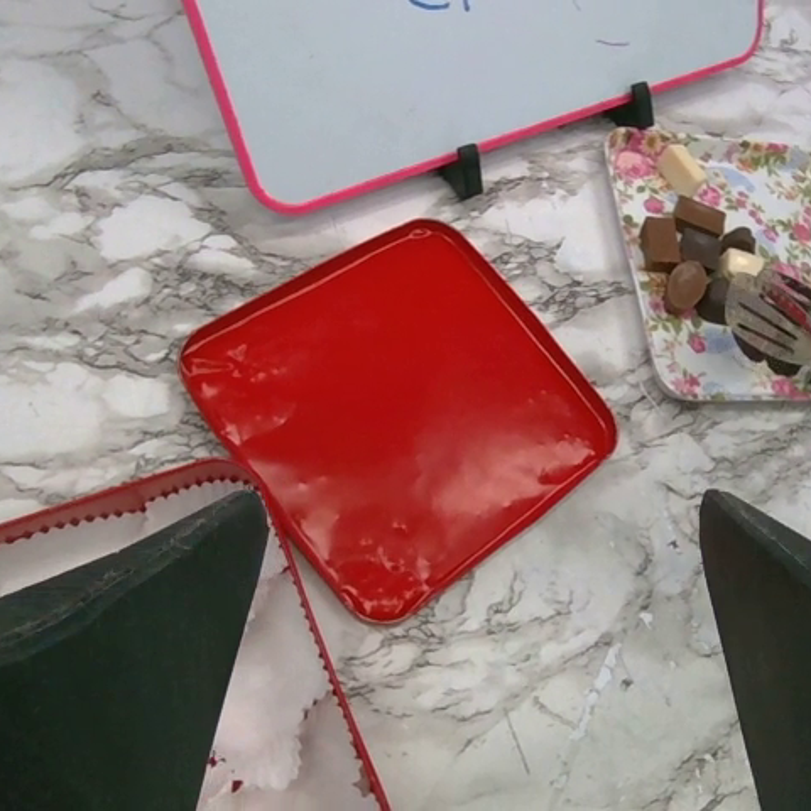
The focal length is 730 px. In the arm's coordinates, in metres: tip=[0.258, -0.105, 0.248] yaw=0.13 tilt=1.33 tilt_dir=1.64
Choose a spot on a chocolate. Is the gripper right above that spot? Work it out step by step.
Chocolate: at (659, 232)
Spot straight below the gripper: (369, 660)
Gap right in the image ≈ 0.166 m
Gap up in the image ≈ 0.274 m
Image right, in the arm's axes = (cos(yaw), sin(yaw)) = (cos(0.13), sin(0.13)) = (0.992, 0.130)
Image up, in the arm's axes = (-sin(yaw), cos(yaw)) = (-0.130, 0.992)
Move = gap right * image right + gap up * image up = 0.166 * (0.992, 0.130) + 0.274 * (-0.130, 0.992) = (0.129, 0.293) m
Goal = tip + move = (0.258, -0.105) + (0.129, 0.293) = (0.387, 0.188) m
Length of the move = sqrt(0.129^2 + 0.293^2) = 0.320 m
Lined up (within 0.02 m)? 0.320 >= 0.02, so no
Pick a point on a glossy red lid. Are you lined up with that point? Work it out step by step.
Glossy red lid: at (386, 387)
Spot straight below the gripper: (369, 660)
Gap right in the image ≈ -0.004 m
Gap up in the image ≈ 0.143 m
Image right, in the arm's axes = (cos(yaw), sin(yaw)) = (cos(0.13), sin(0.13)) = (0.992, 0.130)
Image up, in the arm's axes = (-sin(yaw), cos(yaw)) = (-0.130, 0.992)
Move = gap right * image right + gap up * image up = -0.004 * (0.992, 0.130) + 0.143 * (-0.130, 0.992) = (-0.023, 0.141) m
Goal = tip + move = (0.258, -0.105) + (-0.023, 0.141) = (0.235, 0.036) m
Length of the move = sqrt((-0.023)^2 + 0.141^2) = 0.143 m
Lined up (within 0.02 m)? 0.143 >= 0.02, so no
